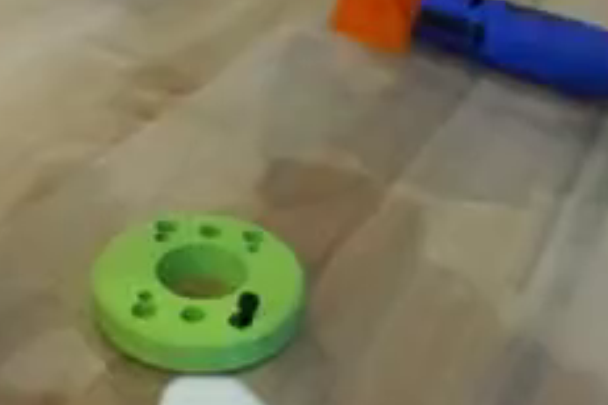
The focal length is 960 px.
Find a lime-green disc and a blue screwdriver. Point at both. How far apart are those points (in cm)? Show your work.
Lime-green disc: at (203, 290), depth ≈ 42.1 cm
Blue screwdriver: at (530, 46), depth ≈ 62.6 cm
Gap across the image ≈ 23.0 cm
Depth gap = 62.6 - 42.1 = 20.5 cm
Total distance = √(gap across the image² + depth gap²) = √(23.0² + 20.5²) = 30.8 cm
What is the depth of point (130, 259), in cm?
40.4
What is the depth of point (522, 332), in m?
0.444
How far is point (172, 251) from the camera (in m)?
0.415
